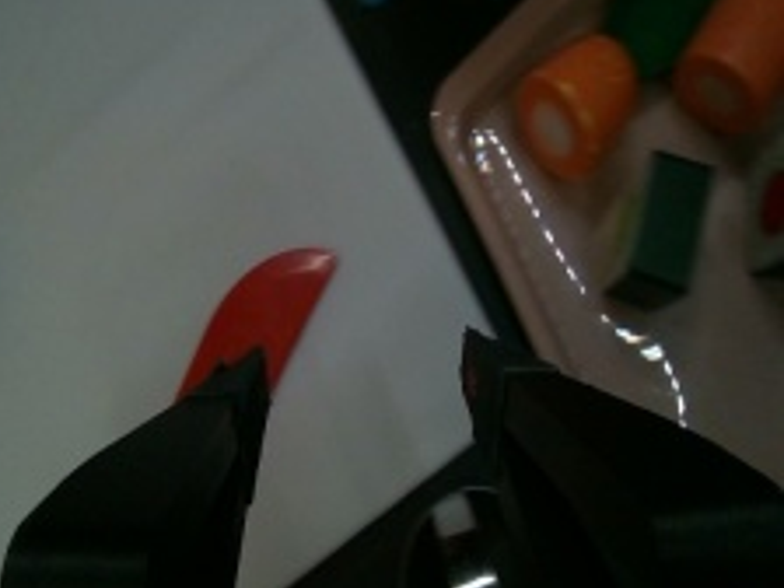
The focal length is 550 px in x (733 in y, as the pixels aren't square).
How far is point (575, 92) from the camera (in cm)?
20.2
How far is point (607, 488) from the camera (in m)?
0.081
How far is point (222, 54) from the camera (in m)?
0.271
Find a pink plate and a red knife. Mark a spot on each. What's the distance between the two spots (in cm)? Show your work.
Pink plate: at (572, 187), depth ≈ 23.5 cm
Red knife: at (257, 316), depth ≈ 24.9 cm
Gap across the image ≈ 14.3 cm
Depth gap = 24.9 − 23.5 = 1.4 cm
Total distance = √(gap across the image² + depth gap²) = √(14.3² + 1.4²) = 14.4 cm
